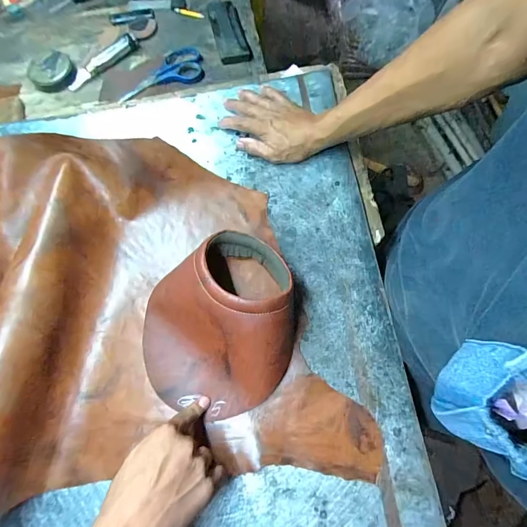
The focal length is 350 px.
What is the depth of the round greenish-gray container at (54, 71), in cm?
63.6
